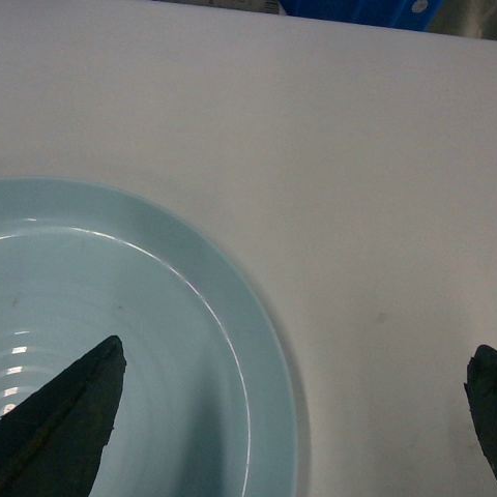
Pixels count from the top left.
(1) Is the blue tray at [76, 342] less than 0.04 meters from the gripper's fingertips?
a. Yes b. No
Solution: b
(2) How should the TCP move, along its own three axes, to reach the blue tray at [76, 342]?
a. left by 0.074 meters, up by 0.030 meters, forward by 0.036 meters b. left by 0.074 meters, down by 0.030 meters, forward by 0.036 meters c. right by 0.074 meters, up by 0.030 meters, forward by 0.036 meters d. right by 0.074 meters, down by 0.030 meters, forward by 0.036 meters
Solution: b
